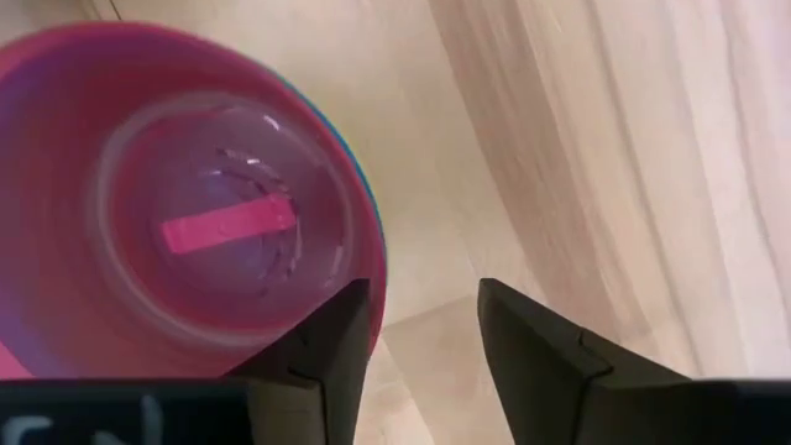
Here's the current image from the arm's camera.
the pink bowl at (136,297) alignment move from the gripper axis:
Left: 10.5 cm, down: 2.1 cm.
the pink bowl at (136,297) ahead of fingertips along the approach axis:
3.2 cm.
